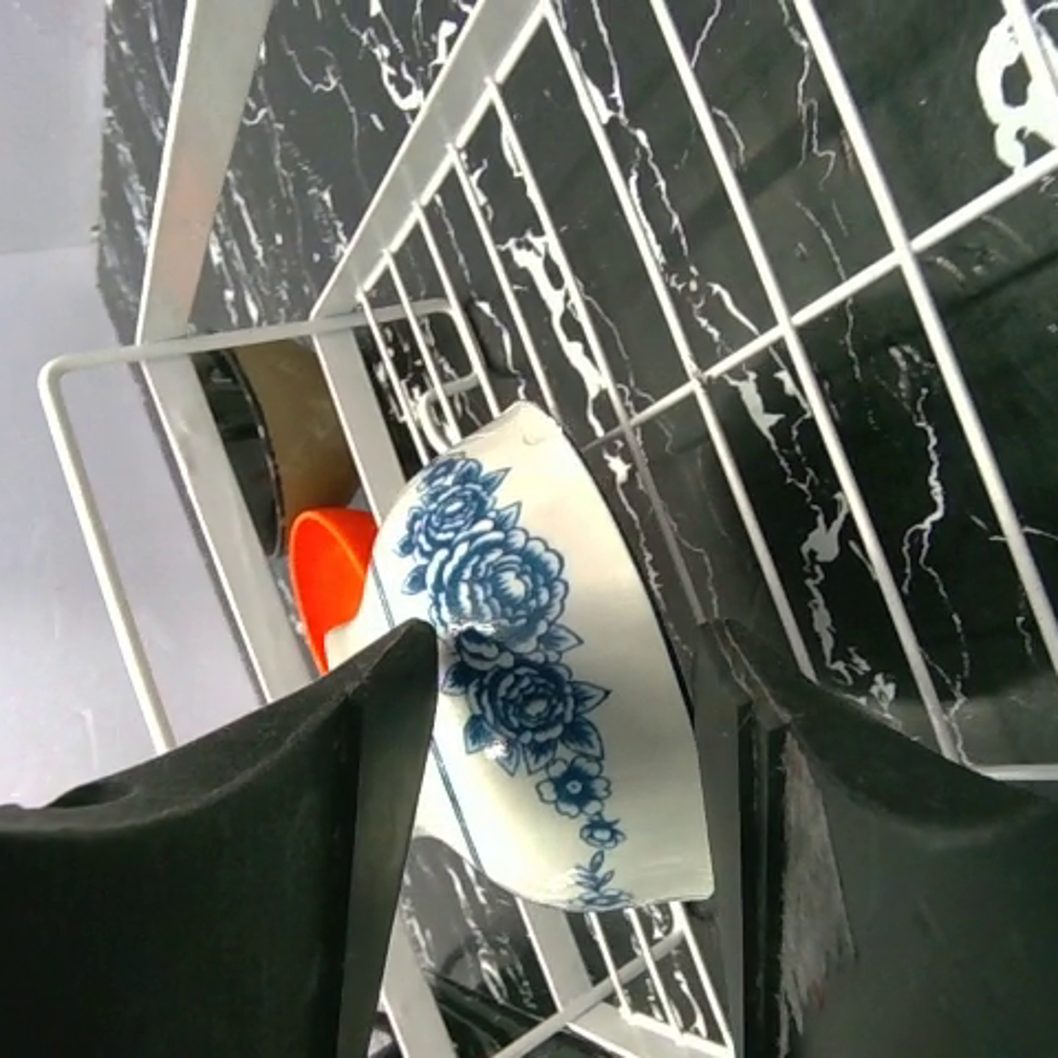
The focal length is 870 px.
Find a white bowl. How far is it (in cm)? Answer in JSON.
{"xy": [563, 759], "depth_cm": 15.0}
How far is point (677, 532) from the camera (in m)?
0.263
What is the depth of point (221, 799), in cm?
7.2
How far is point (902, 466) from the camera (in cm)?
19.3
